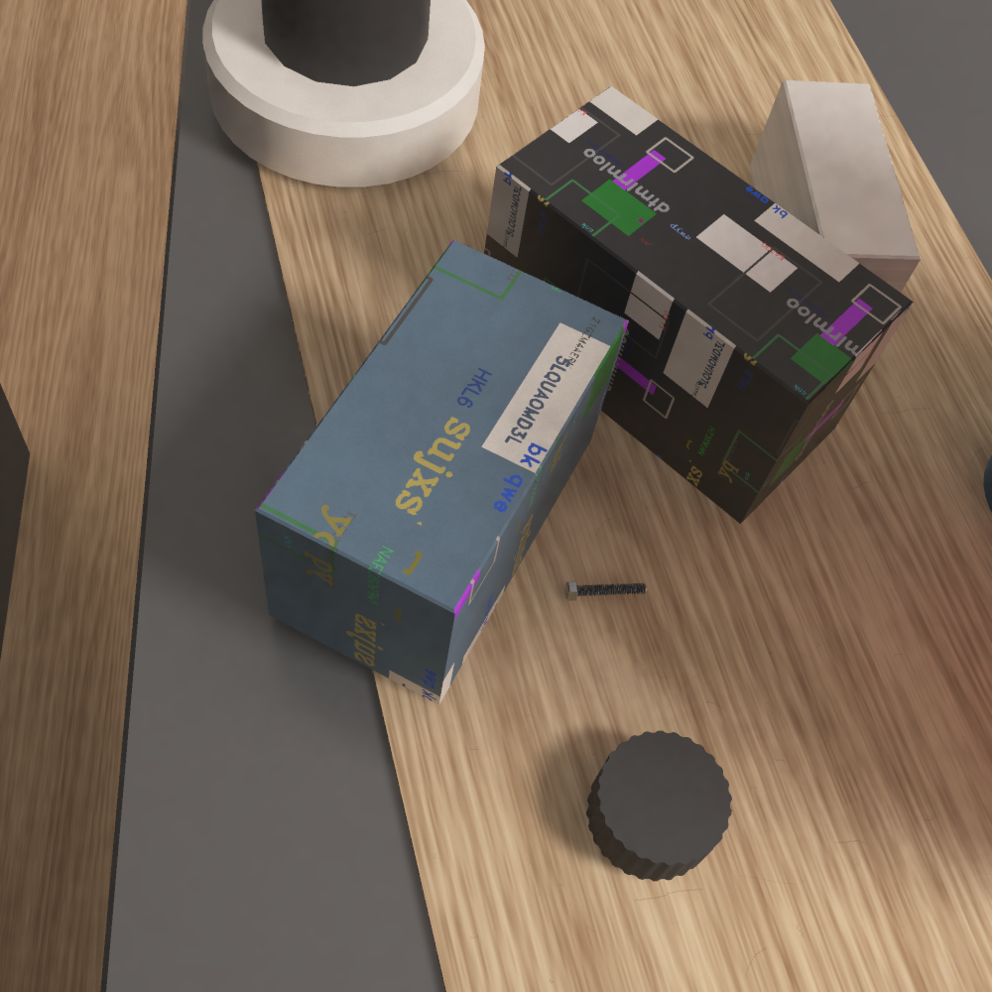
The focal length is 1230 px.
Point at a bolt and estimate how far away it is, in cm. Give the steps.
Pixel: (602, 589)
Endpoints: (565, 591), (645, 591)
Size in the image = 645 - 565 = 80 px
Physical size ≈ 2.8 cm
Depth = focal length · physical size / size in the image = 1230 · 2.8 / 80 = 43.0 cm
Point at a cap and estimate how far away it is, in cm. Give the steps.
Pixel: (659, 806)
Endpoints: (606, 856), (708, 754)
Size in the image = √((708 - 606)² + (856 - 754)²) = 144 px
Physical size ≈ 4.4 cm
Depth = focal length · physical size / size in the image = 1230 · 4.4 / 144 = 37.6 cm
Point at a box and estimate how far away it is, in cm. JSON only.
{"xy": [694, 296], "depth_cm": 39.3}
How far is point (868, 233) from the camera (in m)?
0.454
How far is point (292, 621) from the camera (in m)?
0.400
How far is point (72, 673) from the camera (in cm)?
107.1
